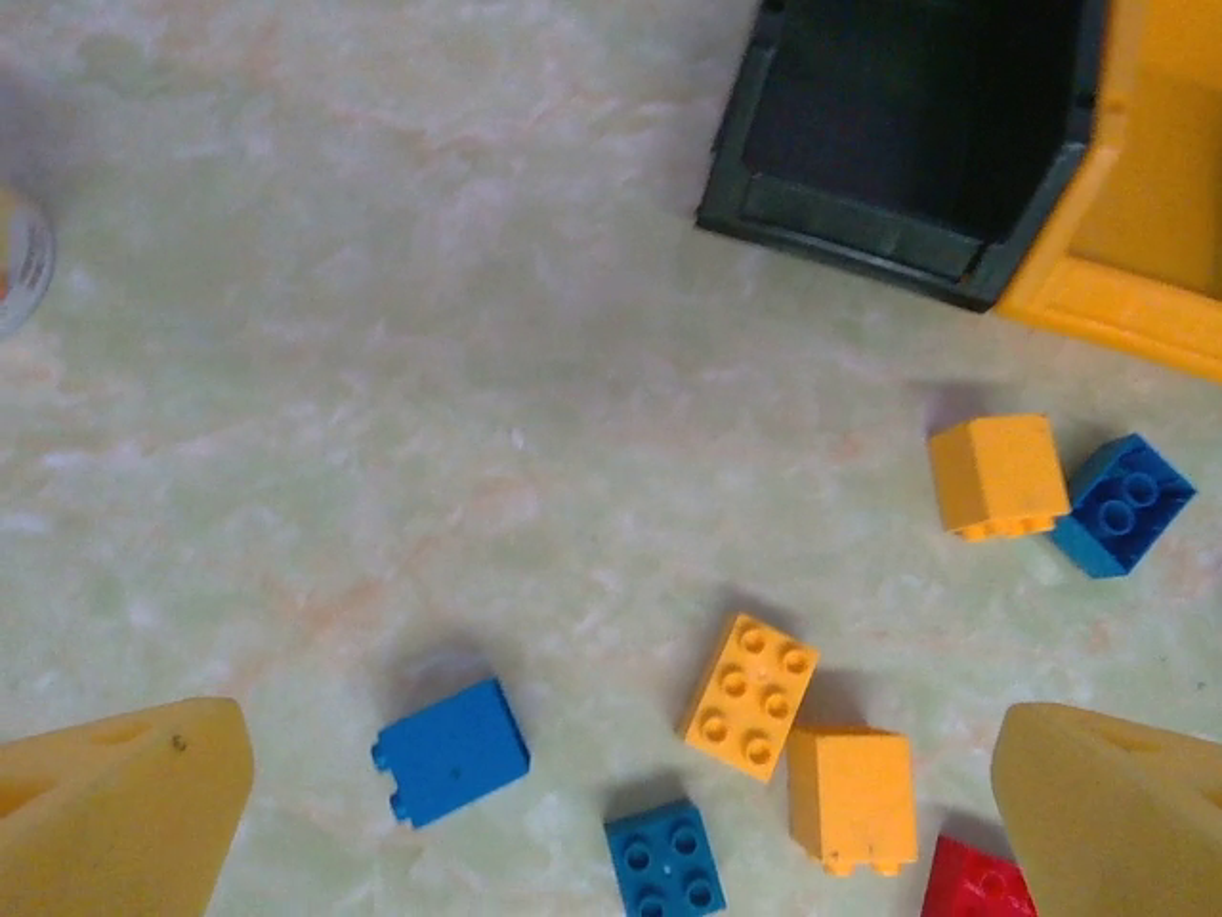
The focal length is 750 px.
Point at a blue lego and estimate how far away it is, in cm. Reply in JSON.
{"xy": [451, 753], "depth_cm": 23.2}
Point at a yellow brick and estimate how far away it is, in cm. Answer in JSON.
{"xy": [753, 686], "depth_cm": 25.7}
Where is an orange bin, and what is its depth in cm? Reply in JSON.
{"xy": [1114, 243], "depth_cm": 33.0}
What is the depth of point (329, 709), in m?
0.261
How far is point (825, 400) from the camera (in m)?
0.305
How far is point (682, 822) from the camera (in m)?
0.248
